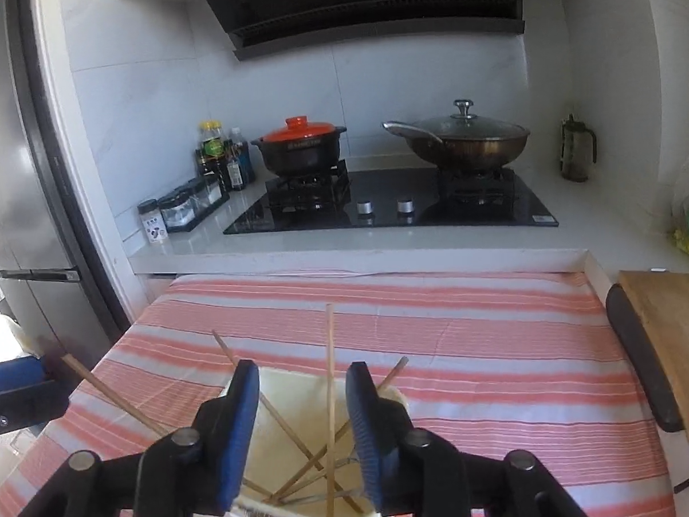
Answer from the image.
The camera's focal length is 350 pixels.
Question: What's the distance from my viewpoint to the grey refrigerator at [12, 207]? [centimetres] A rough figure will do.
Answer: It's 83 centimetres away.

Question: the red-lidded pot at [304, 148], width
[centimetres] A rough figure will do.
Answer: Approximately 20 centimetres.

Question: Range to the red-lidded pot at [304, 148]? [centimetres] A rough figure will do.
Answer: The depth is 81 centimetres.

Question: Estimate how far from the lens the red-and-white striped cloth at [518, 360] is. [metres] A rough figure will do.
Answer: Maybe 0.40 metres.

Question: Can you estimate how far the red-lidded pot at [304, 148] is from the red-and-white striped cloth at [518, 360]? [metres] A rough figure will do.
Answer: Somewhere around 0.66 metres.

